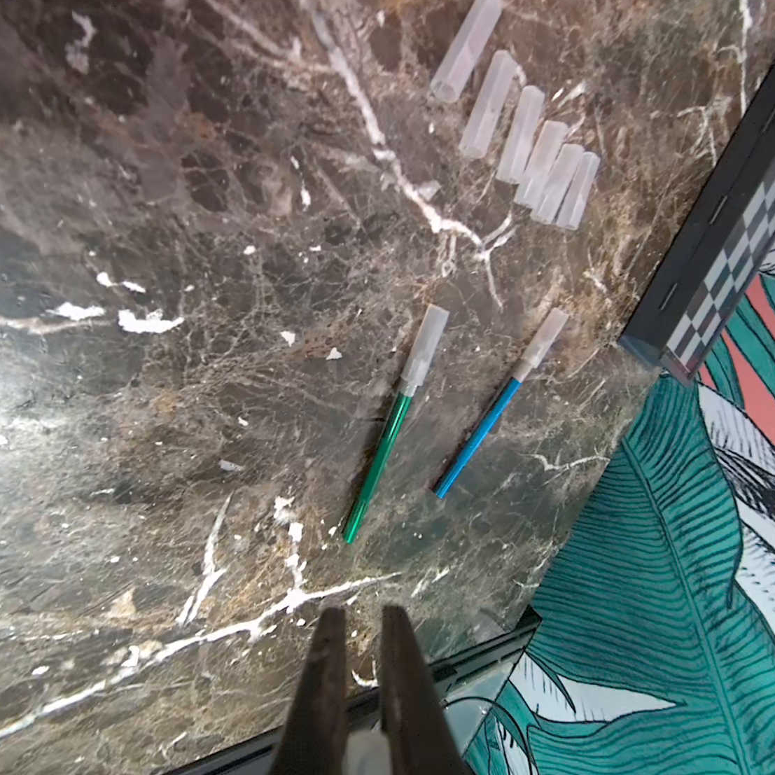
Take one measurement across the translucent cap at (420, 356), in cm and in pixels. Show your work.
True size ≈ 4.7 cm
Opposite edges: (406, 394), (440, 307)
Apparent size = √((440 − 406)² + (394 − 307)²) = 93 px
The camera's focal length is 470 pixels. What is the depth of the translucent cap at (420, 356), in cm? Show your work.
Distance from the camera = focal length × true size / apparent size = 470 × 4.7 / 93 = 23.8 cm
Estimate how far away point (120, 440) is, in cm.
17.6
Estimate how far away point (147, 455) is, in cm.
18.5
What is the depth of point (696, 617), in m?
0.537
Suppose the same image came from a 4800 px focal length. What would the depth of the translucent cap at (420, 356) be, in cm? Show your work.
Distance from the camera = focal length × true size / apparent size = 4800 × 4.7 / 93 = 242.6 cm
